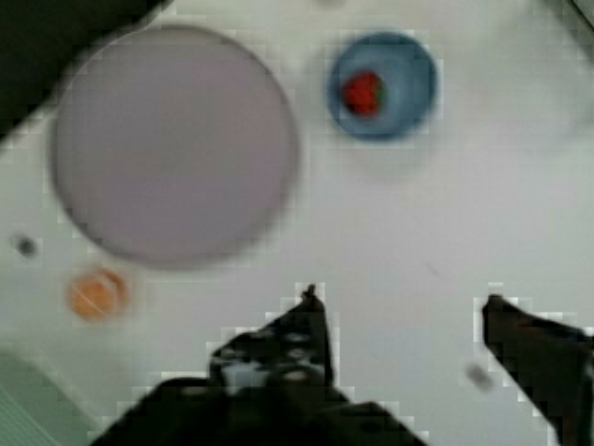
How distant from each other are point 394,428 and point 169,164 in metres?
0.495

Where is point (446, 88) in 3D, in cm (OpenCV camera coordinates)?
(14.7, -13.2, 56.0)

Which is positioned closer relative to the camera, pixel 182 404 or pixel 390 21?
pixel 182 404

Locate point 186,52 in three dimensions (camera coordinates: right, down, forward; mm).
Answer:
(-106, -163, 548)

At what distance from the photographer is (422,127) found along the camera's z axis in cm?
55.8

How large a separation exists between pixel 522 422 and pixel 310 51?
420mm

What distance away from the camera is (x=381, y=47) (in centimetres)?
55.8

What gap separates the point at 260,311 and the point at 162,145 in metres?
0.187

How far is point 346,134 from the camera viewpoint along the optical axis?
0.560m

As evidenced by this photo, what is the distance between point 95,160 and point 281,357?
1.574 feet

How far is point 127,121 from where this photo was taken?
0.550 meters

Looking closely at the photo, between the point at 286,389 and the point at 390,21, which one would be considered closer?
the point at 286,389

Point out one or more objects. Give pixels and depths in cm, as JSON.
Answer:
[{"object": "table", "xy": [487, 223], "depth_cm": 55.7}, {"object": "lilac plate", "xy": [173, 144], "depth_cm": 55.1}]

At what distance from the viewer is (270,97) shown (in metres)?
0.553

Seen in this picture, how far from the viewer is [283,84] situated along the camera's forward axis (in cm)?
55.8

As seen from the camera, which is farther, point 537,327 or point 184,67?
point 184,67

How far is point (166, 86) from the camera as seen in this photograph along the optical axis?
54.9cm

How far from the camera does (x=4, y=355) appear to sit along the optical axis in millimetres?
556
